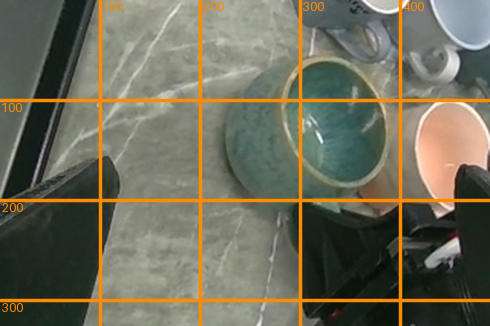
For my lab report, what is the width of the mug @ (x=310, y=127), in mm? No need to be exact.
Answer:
116 mm
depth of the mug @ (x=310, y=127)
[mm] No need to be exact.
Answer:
467 mm
